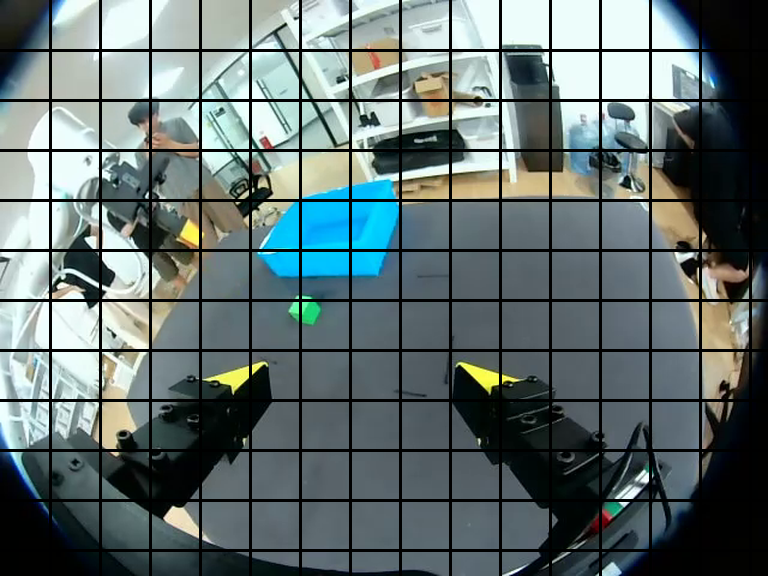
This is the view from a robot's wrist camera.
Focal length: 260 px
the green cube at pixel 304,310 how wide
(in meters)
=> Maybe 0.046 m.
